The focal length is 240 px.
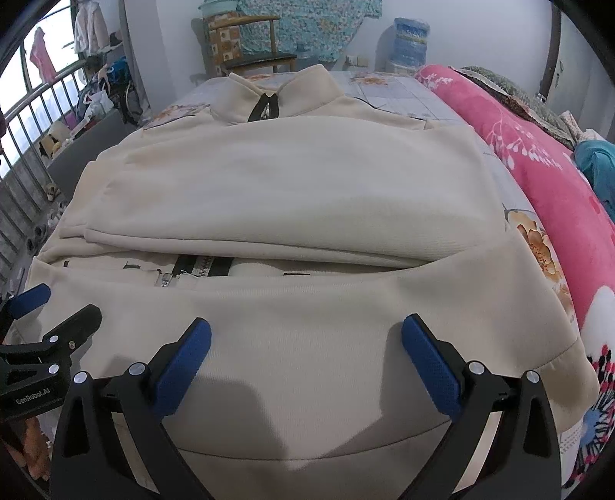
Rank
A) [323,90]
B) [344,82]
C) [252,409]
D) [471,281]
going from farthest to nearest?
[344,82] → [323,90] → [471,281] → [252,409]

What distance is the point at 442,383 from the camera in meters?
0.065

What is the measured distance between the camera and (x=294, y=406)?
0.089 m

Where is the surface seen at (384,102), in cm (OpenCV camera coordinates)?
(13.0, -24.8, 31.3)

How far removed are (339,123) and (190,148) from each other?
0.157 meters

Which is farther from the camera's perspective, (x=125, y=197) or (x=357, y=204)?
(x=125, y=197)

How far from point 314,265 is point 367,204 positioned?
0.047 meters

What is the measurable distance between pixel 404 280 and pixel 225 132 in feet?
0.715

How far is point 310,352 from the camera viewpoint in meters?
0.103

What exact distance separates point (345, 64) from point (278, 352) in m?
1.992

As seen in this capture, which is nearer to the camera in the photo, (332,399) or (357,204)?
(332,399)

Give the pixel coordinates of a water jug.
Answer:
[411, 39]

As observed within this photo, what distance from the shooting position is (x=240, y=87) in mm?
242

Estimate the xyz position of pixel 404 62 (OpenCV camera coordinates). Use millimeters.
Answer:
(697, -1340, 1129)

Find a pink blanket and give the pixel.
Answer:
(546, 181)

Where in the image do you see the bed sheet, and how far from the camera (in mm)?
[392,92], 345 mm

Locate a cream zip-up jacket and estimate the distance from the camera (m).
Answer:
(292, 185), 0.154 m

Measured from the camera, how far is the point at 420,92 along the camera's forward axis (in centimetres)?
34.6

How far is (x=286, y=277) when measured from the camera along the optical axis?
0.129m

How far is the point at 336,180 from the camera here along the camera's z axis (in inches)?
6.05

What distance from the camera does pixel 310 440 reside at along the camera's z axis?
0.259ft
